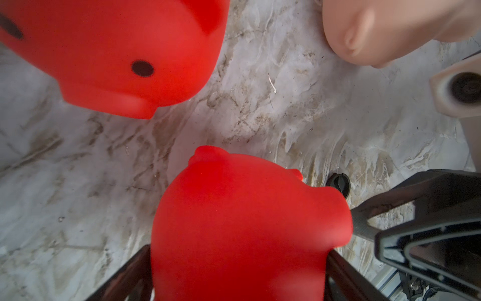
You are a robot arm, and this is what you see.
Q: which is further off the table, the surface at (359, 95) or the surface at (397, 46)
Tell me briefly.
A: The surface at (397, 46) is higher.
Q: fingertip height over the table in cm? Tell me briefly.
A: The tips are 7.0 cm up.
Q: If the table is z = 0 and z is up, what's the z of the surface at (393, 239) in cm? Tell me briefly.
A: Its height is 10.0 cm.
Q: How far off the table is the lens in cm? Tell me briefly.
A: The camera is at 15.5 cm.
